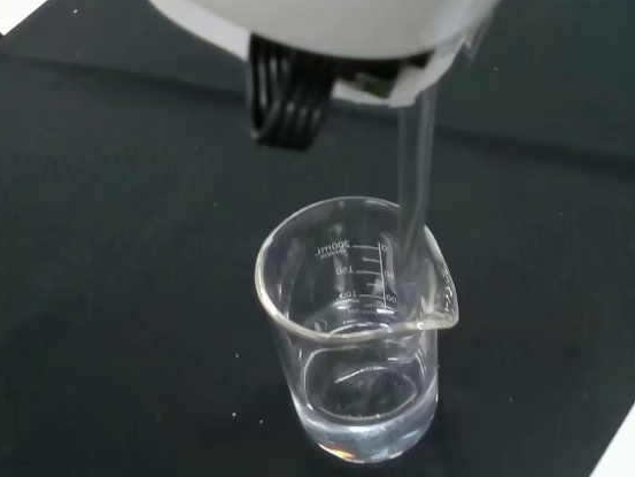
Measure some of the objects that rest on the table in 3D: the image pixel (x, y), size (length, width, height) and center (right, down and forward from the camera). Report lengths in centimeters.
- clear glass beaker: [355, 331]; [6.4, 6.3, 9.4]; [1.7, 4.1, 28.5] cm

